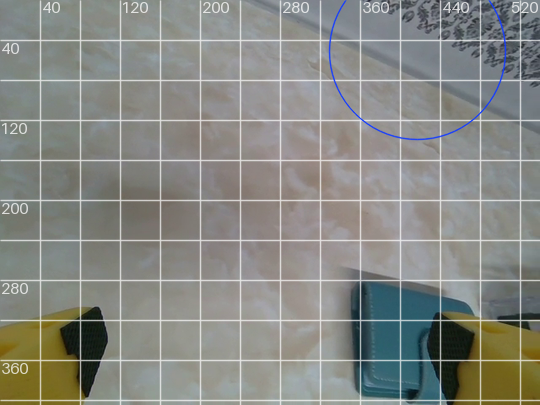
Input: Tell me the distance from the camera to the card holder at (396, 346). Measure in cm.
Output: 22.9
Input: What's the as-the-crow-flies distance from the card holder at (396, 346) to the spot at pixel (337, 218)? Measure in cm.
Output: 10.8
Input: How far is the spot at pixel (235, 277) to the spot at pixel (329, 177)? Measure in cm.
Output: 13.2
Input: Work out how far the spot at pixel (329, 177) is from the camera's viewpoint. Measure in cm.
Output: 30.4
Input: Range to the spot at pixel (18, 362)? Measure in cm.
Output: 6.3
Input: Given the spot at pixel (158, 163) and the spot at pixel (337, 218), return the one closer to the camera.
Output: spot at pixel (158, 163)
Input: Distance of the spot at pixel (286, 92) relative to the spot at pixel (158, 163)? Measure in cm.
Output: 15.4
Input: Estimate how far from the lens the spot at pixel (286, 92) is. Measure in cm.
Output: 33.0
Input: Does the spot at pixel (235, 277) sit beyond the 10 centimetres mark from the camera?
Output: Yep.
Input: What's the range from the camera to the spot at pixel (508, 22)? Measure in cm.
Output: 40.3
